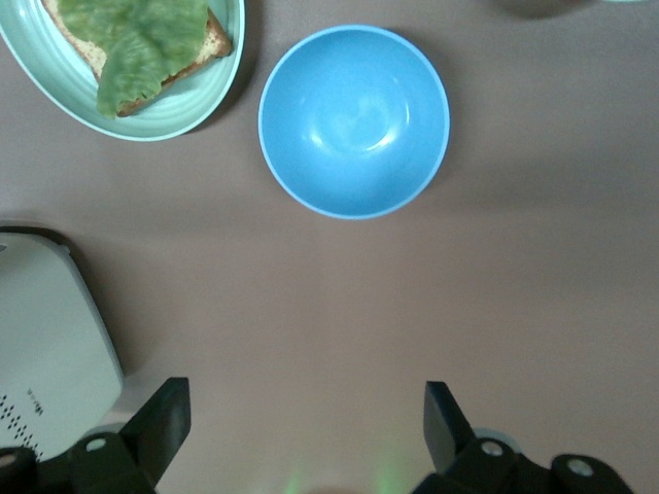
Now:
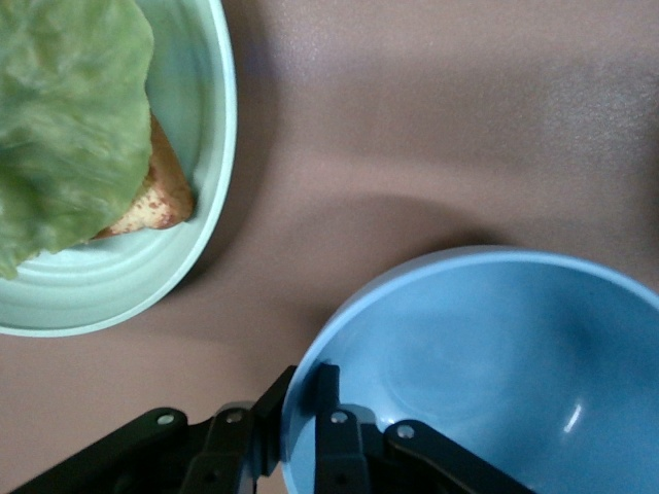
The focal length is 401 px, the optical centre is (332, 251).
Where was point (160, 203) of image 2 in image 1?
[215, 39]
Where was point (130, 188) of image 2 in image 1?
[201, 31]
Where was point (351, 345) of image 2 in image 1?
[325, 99]
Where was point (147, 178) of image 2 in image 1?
[207, 26]
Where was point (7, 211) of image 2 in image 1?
[151, 55]
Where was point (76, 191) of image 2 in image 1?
[177, 43]
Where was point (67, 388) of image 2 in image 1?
[186, 193]
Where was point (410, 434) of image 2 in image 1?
on the gripper
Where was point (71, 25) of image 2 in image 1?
out of view
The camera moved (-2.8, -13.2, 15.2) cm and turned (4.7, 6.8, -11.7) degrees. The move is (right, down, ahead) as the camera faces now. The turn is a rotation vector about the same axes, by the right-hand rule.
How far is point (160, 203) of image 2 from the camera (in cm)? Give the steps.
Same point in image 1: (215, 39)
Lens distortion: small
Corrected for the turn = (215, 39) rotated by (-4.7, -6.8, 11.7) degrees = (210, 49)
Disparity in y = 49 - 203 = -154 px
Pixels from centre = 49 - 251 = -202 px
Depth = (focal length * move down - pixels from centre * move ahead) / disparity = (401 * (-13.2) - (-202) * 15.2) / (-154) = (-5293.2 - (-3070.4)) / (-154) = -2222.8 / (-154) = 14.4 cm
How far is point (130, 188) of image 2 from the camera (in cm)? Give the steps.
Same point in image 1: (201, 31)
Lens distortion: small
Corrected for the turn = (201, 31) rotated by (-4.7, -6.8, 11.7) degrees = (198, 38)
Disparity in y = 38 - 188 = -150 px
Pixels from centre = 38 - 251 = -213 px
Depth = (focal length * move down - pixels from centre * move ahead) / disparity = (401 * (-13.2) - (-213) * 15.2) / (-150) = (-5293.2 - (-3237.6)) / (-150) = -2055.6 / (-150) = 13.7 cm
